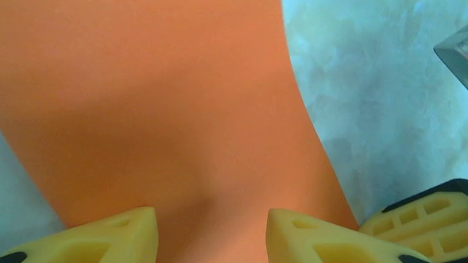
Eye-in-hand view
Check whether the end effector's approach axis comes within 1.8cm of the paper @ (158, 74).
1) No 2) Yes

1) No

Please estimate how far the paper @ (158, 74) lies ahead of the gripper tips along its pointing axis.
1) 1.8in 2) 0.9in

2) 0.9in

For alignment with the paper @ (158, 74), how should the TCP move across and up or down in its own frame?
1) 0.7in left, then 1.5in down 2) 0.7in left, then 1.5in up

2) 0.7in left, then 1.5in up

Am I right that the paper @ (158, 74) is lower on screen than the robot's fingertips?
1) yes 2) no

2) no

